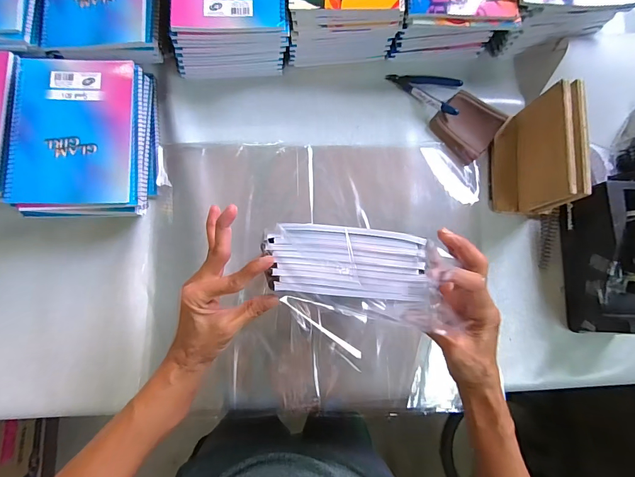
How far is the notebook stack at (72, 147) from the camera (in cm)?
49.9
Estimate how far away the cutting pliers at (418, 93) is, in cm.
57.0
